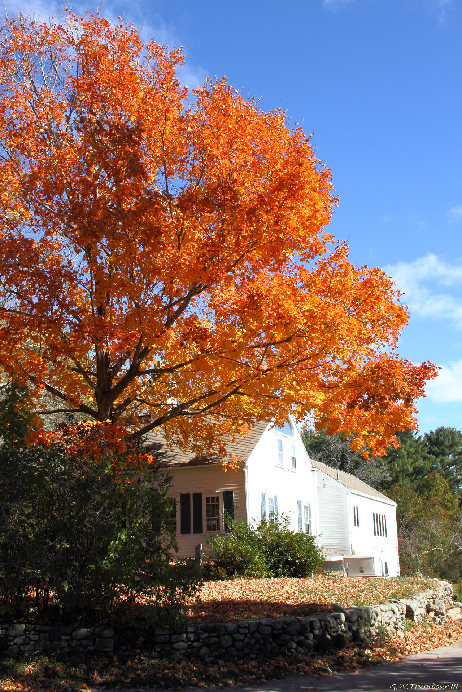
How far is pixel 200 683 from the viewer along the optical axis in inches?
304

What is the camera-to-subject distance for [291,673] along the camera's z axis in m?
8.62

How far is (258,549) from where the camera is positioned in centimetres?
1695

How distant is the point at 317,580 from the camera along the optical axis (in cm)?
1573

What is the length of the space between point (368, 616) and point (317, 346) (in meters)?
5.76

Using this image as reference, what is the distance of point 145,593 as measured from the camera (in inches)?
338

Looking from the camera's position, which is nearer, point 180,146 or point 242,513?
point 180,146

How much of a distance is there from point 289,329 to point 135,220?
3.64 m

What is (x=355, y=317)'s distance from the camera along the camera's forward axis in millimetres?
11188

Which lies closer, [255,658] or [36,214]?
[255,658]

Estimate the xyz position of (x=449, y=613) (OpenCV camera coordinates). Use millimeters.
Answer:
(6557, 8027, 15766)

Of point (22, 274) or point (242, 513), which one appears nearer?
point (22, 274)

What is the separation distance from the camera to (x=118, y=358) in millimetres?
12125

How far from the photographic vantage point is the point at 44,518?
8.54 m

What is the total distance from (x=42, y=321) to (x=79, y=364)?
264cm

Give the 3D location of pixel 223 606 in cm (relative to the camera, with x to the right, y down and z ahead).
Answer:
(-15, 534, 1079)

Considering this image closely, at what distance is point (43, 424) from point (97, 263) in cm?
370

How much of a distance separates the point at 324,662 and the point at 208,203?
338 inches

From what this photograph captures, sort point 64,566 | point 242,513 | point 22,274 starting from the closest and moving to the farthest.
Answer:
point 64,566 < point 22,274 < point 242,513

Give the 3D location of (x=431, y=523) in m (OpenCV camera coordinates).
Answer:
(14.31, 12.69, 37.56)

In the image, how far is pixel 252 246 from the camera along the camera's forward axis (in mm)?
10312

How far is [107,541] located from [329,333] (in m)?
5.42

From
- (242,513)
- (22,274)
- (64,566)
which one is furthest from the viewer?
(242,513)
